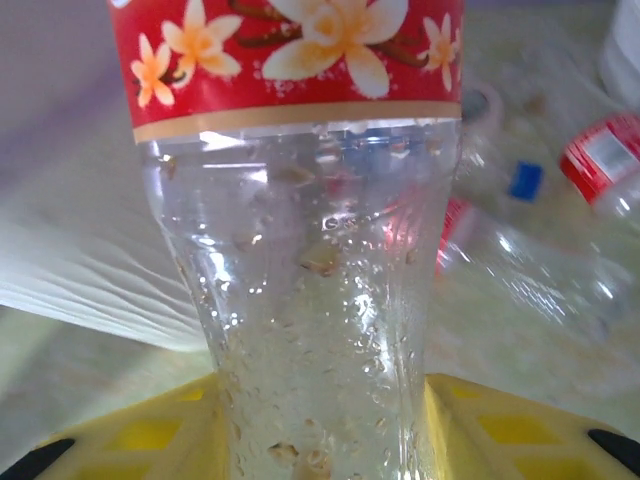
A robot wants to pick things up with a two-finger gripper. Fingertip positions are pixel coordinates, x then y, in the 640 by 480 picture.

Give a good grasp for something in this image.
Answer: [[496, 192], [548, 204]]

